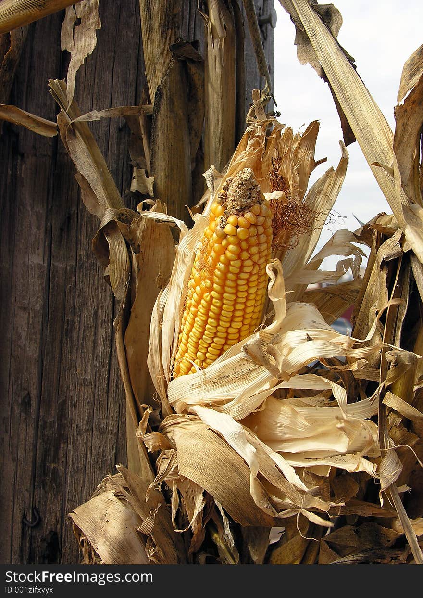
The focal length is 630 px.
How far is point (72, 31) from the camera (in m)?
0.582
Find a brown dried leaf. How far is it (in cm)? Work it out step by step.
Pixel: (111, 529)
Edge pixels: (87, 502), (140, 564)
Span in pixels = sqrt((140 - 87)^2 + (564 - 502)^2) = 82 px
Actual span: about 6.8 cm
Distance from the camera = focal length * actual span / span in pixels = 630 * 6.8 / 82 = 52.2 cm
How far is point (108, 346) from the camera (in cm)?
63.5
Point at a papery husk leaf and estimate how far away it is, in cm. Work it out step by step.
Pixel: (146, 297)
Edge pixels: (139, 403), (155, 207)
Span in pixels = sqrt((155 - 139)^2 + (403 - 207)^2) = 197 px
Actual span: about 17.6 cm
Distance from the camera = focal length * actual span / span in pixels = 630 * 17.6 / 197 = 56.3 cm
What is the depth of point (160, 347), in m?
0.550
